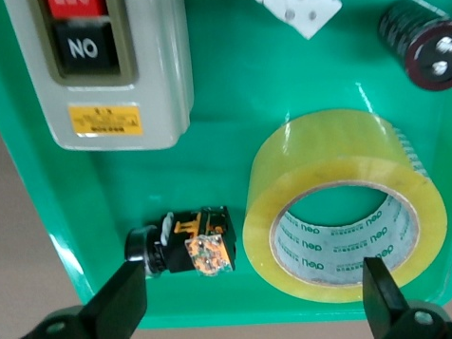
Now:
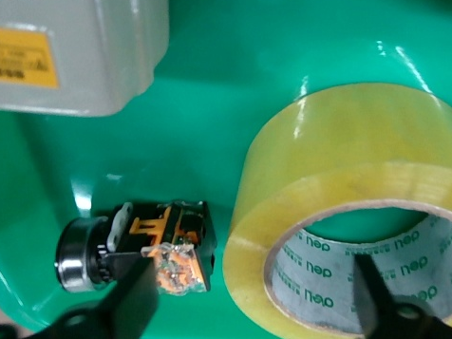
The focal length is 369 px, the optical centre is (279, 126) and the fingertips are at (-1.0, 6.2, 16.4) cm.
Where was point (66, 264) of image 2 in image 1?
[133, 260]
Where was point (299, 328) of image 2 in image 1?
[300, 283]
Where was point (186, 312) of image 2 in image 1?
[218, 295]
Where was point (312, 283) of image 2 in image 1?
[307, 254]
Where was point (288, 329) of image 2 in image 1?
[292, 286]
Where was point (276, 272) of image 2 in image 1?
[279, 245]
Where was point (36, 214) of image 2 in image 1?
[104, 228]
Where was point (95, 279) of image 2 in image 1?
[153, 269]
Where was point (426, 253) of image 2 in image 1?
[386, 224]
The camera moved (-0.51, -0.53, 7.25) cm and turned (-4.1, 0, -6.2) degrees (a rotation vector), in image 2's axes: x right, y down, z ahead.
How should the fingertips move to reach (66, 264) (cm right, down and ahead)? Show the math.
Same point in image 1: (133, 260)
Lens distortion: small
With the camera's turn undone = (133, 260) rotated by (4.1, 0, 6.2) degrees = (124, 215)
Disparity in x = 124 - 66 = 58 px
Pixels from centre = 124 - 279 = -155 px
Depth = (focal length * move right - pixels from centre * move ahead) / disparity = (369 * (-0.51) - (-155) * 7.25) / 58 = (-188.19 - (-1123.75)) / 58 = 935.56 / 58 = 16.1 cm
Right of the camera = (x - centre x) * depth / focal length = (66 - 279) * 16.1 / 369 = -9.3 cm
Down from the camera = (y - centre y) * depth / focal length = (264 - 126) * 16.1 / 369 = 6.0 cm
From the fingertips = (right, down, depth) - fingertips = (-9.3, 6.0, 16.1) - (-1.0, 6.2, 16.4) = (-8.3, -0.2, -0.3) cm
Between the fingers? no
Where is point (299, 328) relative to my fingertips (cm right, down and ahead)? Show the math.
Same point in image 1: (300, 283)
Lens distortion: small
With the camera's turn undone = (300, 283) rotated by (4.1, 0, 6.2) degrees = (284, 254)
Disparity in y = 254 - 328 = -74 px
Pixels from centre = 254 - 126 = 128 px
Depth = (focal length * move down - pixels from centre * move ahead) / disparity = (369 * (-0.53) - 128 * 7.25) / (-74) = (-195.57 - 928) / (-74) = -1123.57 / (-74) = 15.2 cm
Right of the camera = (x - centre x) * depth / focal length = (299 - 279) * 15.2 / 369 = 0.8 cm
Down from the camera = (y - centre y) * depth / focal length = (328 - 126) * 15.2 / 369 = 8.3 cm
From the fingertips = (right, down, depth) - fingertips = (0.8, 8.3, 15.2) - (-1.0, 6.2, 16.4) = (1.8, 2.1, -1.2) cm
Between the fingers? no
